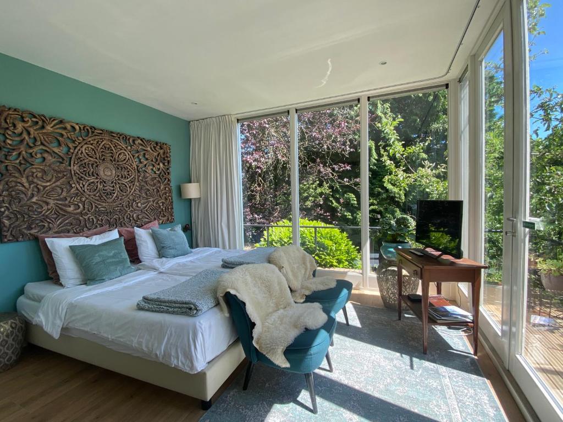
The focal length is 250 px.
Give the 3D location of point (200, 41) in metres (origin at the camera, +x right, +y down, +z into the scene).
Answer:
(-0.72, -1.50, 2.21)

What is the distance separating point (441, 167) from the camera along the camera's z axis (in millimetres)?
3250

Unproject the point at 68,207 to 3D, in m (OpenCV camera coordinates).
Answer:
(-2.31, -0.04, 2.70)

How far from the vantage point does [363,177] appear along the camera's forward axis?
356 centimetres

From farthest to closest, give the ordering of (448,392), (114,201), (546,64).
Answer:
1. (114,201)
2. (448,392)
3. (546,64)

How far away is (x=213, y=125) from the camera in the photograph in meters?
4.27

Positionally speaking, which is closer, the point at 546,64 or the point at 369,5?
the point at 546,64

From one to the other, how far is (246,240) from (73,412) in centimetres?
296

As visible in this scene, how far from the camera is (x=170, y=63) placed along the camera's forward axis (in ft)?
8.37

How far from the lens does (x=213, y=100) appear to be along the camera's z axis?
3559 mm

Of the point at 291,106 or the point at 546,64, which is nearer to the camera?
the point at 546,64

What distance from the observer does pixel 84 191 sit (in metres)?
2.84

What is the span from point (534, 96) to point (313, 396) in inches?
90.6

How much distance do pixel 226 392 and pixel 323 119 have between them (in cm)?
354

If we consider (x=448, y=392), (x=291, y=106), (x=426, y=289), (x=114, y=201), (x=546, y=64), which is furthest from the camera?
(x=291, y=106)

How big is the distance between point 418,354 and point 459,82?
10.3 ft

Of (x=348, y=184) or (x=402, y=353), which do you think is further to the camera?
(x=348, y=184)

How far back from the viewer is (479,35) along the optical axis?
2.22 m

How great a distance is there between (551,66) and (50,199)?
4097mm

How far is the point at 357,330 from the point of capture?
2539 mm

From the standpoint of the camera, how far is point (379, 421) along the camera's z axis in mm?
1483

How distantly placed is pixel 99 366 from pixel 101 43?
106 inches

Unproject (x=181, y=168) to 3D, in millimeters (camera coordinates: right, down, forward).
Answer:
(-1714, -728, 4254)
